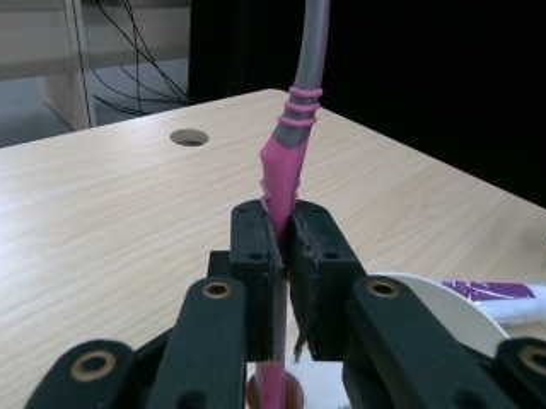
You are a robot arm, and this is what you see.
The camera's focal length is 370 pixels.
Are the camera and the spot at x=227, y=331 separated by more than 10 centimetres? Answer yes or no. No
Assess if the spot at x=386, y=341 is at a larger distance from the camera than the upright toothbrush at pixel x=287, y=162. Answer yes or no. No
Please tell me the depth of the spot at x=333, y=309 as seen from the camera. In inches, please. 3.1
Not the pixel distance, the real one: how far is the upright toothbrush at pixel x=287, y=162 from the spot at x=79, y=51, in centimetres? 152.8
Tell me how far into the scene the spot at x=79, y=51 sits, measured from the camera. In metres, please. 1.319
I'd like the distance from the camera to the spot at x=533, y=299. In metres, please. 0.286
